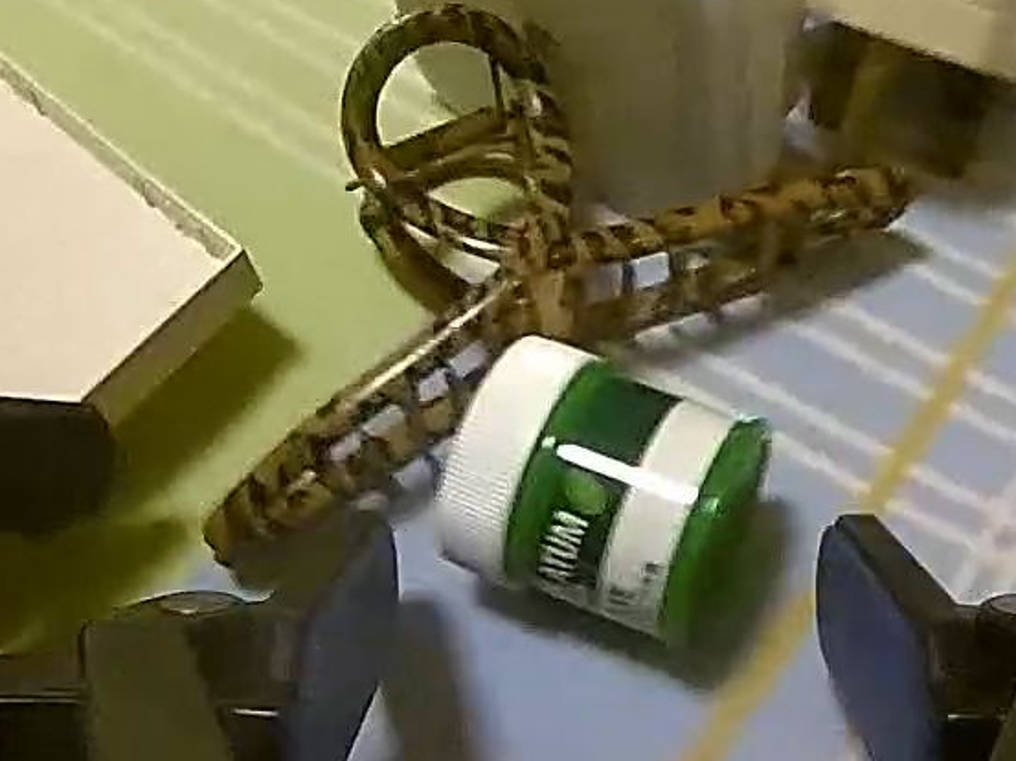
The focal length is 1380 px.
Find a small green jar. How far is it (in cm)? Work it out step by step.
Position in the image: (601, 500)
Edge pixels: (555, 601), (641, 378)
Size in the image = √((641 − 555)² + (601 − 378)²) = 239 px
Physical size ≈ 2.9 cm
Distance = focal length × physical size ÷ size in the image = 1380 × 2.9 ÷ 239 = 16.7 cm
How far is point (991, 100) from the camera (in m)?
0.22
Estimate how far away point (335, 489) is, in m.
0.18
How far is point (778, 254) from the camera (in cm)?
19.8
